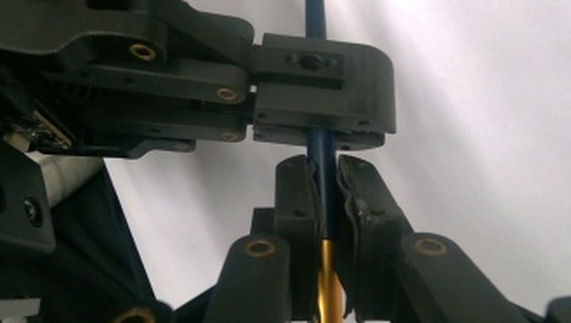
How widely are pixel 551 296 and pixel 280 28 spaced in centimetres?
14.9

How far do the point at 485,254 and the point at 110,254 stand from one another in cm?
26.7

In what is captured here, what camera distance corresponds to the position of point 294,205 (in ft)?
0.254

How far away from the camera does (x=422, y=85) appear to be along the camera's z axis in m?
0.148

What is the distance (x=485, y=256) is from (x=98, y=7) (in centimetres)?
14.3

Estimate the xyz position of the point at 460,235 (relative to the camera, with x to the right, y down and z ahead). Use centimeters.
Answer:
(6.6, 2.8, 13.9)

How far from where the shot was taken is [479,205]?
0.138 meters

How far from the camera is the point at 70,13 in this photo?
0.080 meters

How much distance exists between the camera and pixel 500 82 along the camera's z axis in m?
0.138

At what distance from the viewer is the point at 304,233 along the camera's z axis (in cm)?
7.4

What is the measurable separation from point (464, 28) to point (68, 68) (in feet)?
0.443

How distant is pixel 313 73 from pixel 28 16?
0.062m

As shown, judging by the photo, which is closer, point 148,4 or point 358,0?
point 148,4

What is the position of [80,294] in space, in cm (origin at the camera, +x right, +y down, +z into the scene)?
(-15.1, 9.8, 28.0)

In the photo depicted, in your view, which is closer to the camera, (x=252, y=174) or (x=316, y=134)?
(x=316, y=134)

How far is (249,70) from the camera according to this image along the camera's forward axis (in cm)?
8.3

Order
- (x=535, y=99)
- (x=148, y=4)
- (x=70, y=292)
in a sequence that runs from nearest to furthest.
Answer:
(x=148, y=4), (x=535, y=99), (x=70, y=292)

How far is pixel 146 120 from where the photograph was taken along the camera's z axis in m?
0.118

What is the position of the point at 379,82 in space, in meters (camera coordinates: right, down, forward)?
(0.021, -0.018, 0.085)

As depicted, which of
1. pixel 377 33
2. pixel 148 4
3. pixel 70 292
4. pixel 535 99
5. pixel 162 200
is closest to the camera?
pixel 148 4

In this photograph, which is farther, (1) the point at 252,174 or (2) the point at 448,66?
(1) the point at 252,174

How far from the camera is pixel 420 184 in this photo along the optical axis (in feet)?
0.478

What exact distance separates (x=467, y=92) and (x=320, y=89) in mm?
86
